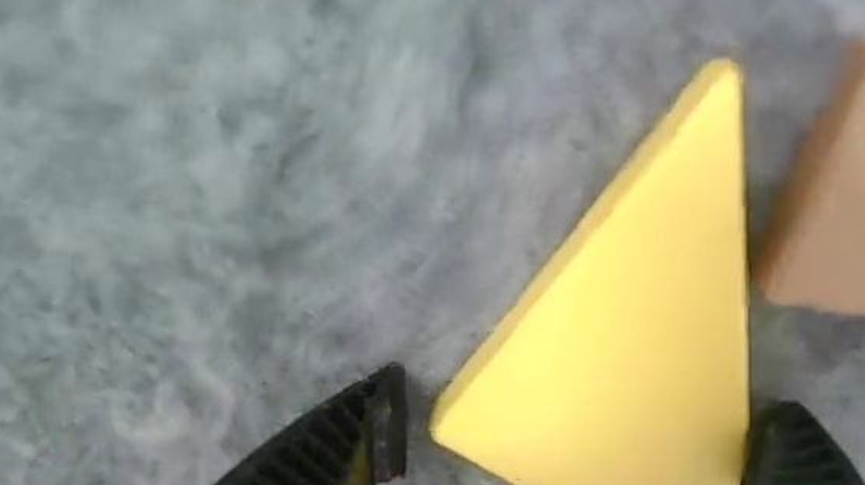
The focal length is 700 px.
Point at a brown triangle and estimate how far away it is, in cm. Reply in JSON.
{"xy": [856, 219], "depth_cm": 9.2}
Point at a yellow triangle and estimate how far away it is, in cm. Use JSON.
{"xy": [627, 358], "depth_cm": 10.4}
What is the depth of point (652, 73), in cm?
9.4
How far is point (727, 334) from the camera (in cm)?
10.3
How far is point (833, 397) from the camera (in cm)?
11.6
